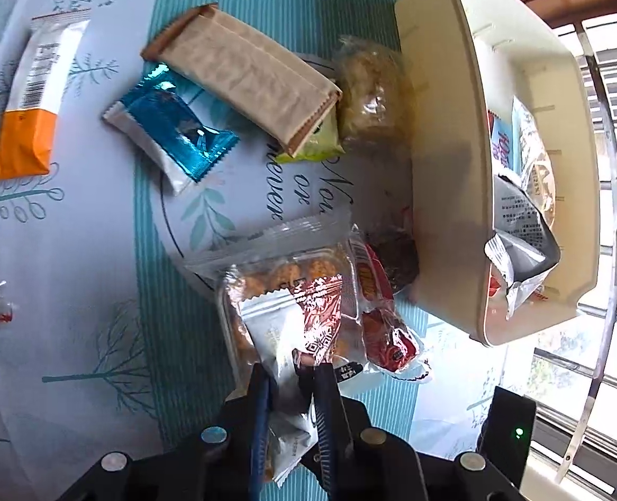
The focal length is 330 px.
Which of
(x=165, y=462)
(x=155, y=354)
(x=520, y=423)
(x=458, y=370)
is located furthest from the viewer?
(x=458, y=370)

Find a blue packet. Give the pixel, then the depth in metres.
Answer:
[178,129], 0.170 metres

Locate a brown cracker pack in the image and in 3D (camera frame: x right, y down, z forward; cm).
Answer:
(247, 76), at (-3.6, -10.9, 18.0)

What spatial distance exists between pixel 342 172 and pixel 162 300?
15.3 centimetres

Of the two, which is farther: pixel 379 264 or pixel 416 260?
pixel 416 260

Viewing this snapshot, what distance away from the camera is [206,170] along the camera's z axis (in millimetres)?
186

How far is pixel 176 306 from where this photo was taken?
0.196 metres

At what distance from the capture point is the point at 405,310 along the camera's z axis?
0.261m

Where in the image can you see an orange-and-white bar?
(35,92)

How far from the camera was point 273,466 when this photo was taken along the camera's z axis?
11.4 cm

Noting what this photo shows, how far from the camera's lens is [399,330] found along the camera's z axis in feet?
0.645

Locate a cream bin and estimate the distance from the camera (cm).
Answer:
(443,145), 20.8 cm

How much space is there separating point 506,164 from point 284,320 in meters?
0.250

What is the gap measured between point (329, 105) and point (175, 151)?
0.318 ft

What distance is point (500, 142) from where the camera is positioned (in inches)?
9.50

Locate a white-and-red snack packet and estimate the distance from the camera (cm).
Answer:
(284, 357), 11.3 cm

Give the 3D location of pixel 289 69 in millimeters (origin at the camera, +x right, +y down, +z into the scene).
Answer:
(-10, -116, 184)

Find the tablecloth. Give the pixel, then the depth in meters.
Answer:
(88, 304), 0.173 meters

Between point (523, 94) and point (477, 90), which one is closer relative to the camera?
point (477, 90)

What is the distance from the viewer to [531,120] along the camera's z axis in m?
0.240

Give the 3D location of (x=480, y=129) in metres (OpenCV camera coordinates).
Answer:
(0.107, -0.077, 0.172)

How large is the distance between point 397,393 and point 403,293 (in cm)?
9.4

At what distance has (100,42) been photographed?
0.161 metres
